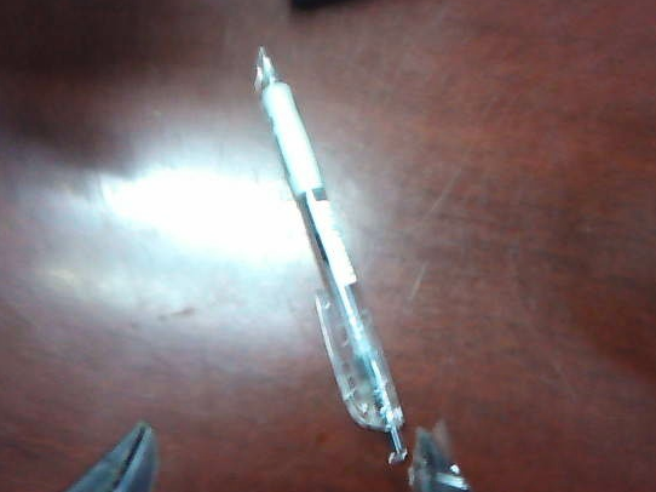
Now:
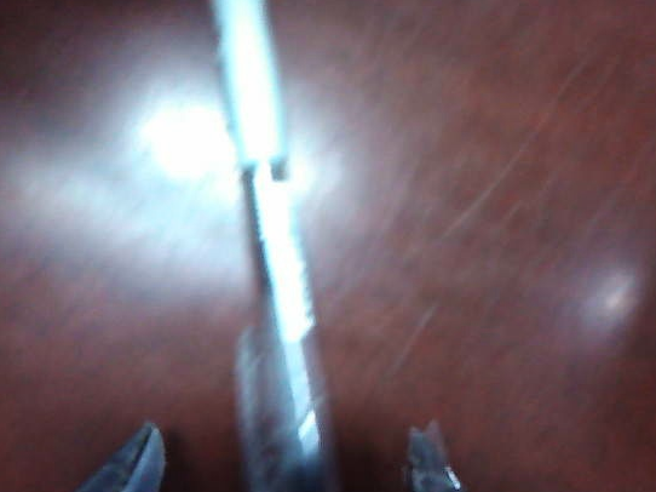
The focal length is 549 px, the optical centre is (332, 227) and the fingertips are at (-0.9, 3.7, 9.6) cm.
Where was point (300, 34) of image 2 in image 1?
[317, 113]
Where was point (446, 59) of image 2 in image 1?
[408, 113]
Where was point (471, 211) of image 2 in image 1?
[440, 200]
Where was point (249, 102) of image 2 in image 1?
[296, 159]
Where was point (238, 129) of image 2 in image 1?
[291, 175]
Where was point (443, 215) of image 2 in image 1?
[422, 205]
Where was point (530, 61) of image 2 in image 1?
[460, 104]
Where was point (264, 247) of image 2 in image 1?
[319, 239]
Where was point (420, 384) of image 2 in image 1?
[427, 306]
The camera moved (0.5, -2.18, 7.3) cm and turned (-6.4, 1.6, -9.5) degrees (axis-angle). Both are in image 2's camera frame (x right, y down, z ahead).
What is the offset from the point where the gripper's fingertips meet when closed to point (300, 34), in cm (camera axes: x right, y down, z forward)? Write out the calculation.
Same point in image 1: (317, 113)
Lens distortion: small
Corrected for the turn = (317, 113) rotated by (6.4, -1.6, 9.5) degrees = (326, 45)
Parallax in x = 326 − 300 = 26 px
Pixels from centre = 326 − 332 = -6 px
Depth = (focal length × move right − pixels from centre × move ahead) ÷ parallax = (549 × 0.5 − (-6) × 7.3) ÷ 26 = (274.5 − (-43.8)) ÷ 26 = 318.3 ÷ 26 = 12.2 cm
Right of the camera = (x − centre x) × depth ÷ focal length = (300 − 332) × 12.2 ÷ 549 = -0.7 cm
Down from the camera = (y − centre y) × depth ÷ focal length = (34 − 227) × 12.2 ÷ 549 = -4.3 cm
Offset = (right, down, depth) − fingertips = (-0.7, -4.3, 12.2) − (-0.9, 3.7, 9.6) = (0.2, -8.0, 2.6) cm
Between the fingers? no
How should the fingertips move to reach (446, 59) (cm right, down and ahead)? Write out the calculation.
Same point in image 1: (408, 113)
Lens distortion: small
Corrected for the turn = (408, 113) rotated by (6.4, -1.6, 9.5) degrees = (418, 62)
Parallax in x = 418 − 446 = -28 px
Pixels from centre = 418 − 332 = 86 px
Depth = (focal length × move right − pixels from centre × move ahead) ÷ parallax = (549 × 0.5 − 86 × 7.3) ÷ (-28) = (274.5 − 627.8) ÷ (-28) = -353.3 ÷ (-28) = 12.6 cm
Right of the camera = (x − centre x) × depth ÷ focal length = (446 − 332) × 12.6 ÷ 549 = 2.6 cm
Down from the camera = (y − centre y) × depth ÷ focal length = (59 − 227) × 12.6 ÷ 549 = -3.9 cm
Offset = (right, down, depth) − fingertips = (2.6, -3.9, 12.6) − (-0.9, 3.7, 9.6) = (3.5, -7.6, 3.0) cm
Between the fingers? no
